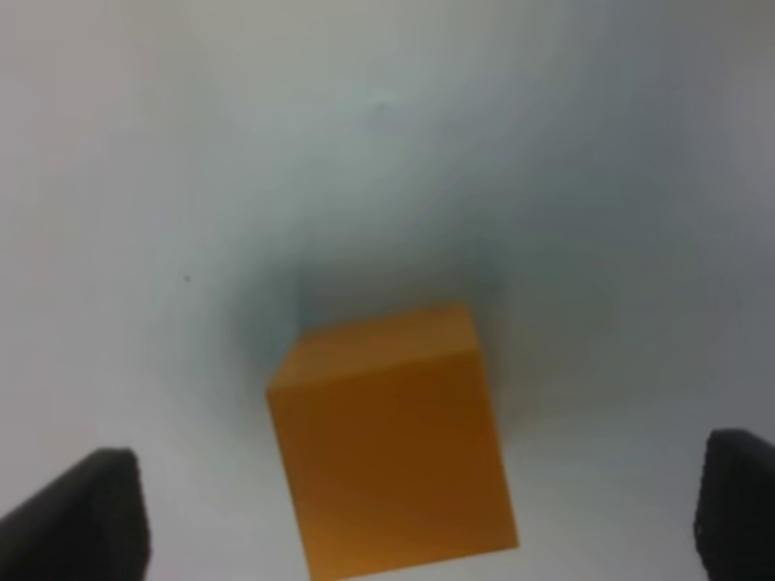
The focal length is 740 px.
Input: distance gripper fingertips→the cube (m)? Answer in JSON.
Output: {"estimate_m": 0.008}
